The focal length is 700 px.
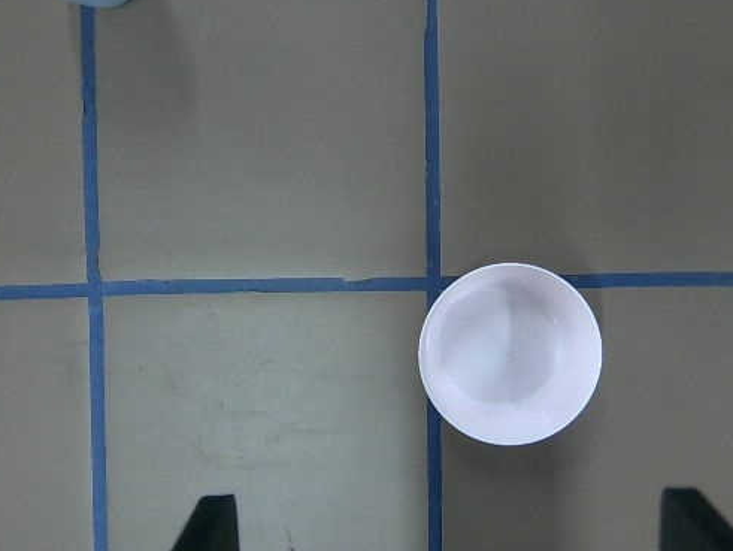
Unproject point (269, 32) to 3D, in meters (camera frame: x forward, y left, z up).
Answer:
(0.481, 0.067, 0.168)

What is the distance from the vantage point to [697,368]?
491 millimetres

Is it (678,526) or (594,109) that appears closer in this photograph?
(678,526)

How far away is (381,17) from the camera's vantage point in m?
0.477

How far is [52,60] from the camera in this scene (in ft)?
1.603

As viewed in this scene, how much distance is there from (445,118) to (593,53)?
0.112 meters

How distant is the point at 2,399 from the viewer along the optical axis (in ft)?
1.683

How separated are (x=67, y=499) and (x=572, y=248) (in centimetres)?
40.4

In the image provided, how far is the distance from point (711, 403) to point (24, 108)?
1.733ft

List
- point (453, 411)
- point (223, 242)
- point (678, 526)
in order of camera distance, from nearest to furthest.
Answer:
point (678, 526)
point (453, 411)
point (223, 242)

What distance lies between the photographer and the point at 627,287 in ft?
1.599

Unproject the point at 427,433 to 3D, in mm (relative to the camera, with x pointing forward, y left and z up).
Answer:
(502, -44, -113)

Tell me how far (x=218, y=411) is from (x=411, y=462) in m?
0.142

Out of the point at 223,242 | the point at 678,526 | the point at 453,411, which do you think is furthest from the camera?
the point at 223,242

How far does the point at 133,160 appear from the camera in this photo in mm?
494

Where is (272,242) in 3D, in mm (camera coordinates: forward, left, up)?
(496, 66, 23)

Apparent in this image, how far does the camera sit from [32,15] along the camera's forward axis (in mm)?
486

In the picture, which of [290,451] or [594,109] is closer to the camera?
[594,109]

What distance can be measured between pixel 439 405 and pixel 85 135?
307 millimetres

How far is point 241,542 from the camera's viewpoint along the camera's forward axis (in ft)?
1.678

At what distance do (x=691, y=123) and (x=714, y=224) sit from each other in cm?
7.3

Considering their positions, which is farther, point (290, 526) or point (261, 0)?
point (290, 526)

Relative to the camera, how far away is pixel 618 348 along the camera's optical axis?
49.2 cm
